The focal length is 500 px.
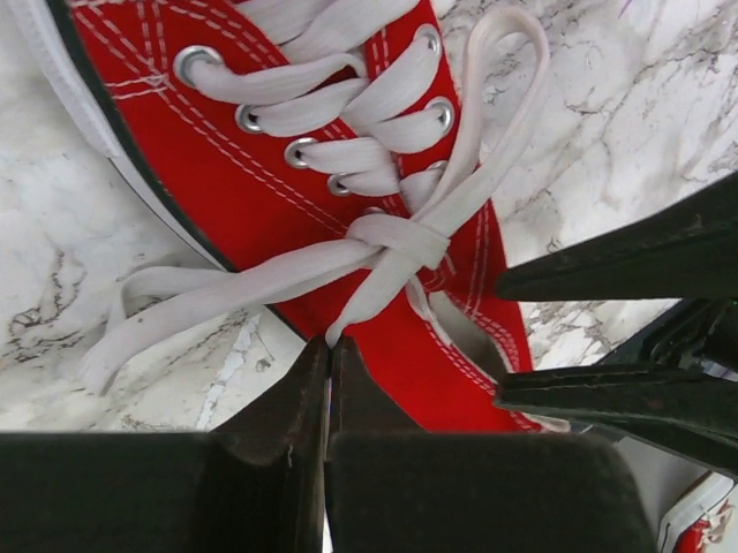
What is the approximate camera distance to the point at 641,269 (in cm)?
11.4

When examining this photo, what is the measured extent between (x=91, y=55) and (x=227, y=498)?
0.301 ft

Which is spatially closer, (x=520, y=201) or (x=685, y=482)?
(x=520, y=201)

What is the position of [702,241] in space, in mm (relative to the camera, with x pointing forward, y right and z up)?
(100, 66, 7)

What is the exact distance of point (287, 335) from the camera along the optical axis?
190mm

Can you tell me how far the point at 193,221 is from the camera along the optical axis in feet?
0.402

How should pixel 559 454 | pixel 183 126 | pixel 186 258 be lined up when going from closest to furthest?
pixel 559 454 < pixel 183 126 < pixel 186 258

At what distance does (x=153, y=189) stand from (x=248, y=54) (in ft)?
0.125

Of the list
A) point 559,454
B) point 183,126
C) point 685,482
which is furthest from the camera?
point 685,482

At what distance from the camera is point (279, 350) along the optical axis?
0.628 feet

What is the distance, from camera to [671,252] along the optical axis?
0.345ft

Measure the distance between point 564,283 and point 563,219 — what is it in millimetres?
149

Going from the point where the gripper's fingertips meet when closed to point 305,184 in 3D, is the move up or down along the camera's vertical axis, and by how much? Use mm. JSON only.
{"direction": "up", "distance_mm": 45}

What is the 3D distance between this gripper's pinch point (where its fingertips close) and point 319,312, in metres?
0.011

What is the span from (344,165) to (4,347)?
4.21 inches

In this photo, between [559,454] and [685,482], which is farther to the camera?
[685,482]

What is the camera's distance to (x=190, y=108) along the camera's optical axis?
10.7cm

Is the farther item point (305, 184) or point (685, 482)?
point (685, 482)

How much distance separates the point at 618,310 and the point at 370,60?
0.971 feet

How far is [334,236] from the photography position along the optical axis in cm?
14.4

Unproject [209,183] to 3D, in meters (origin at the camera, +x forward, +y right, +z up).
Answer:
(0.119, -0.038, 0.022)

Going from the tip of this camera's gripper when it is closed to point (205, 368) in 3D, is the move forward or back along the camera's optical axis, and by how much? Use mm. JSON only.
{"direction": "forward", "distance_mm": 27}

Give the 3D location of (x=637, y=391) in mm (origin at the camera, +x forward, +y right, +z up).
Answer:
(100, 54, -23)

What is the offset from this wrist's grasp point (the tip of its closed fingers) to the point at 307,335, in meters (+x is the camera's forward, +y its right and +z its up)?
(0.006, -0.009, 0.002)

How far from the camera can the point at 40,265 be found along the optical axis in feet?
0.434

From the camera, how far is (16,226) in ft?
0.412

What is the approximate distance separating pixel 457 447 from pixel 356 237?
0.099m
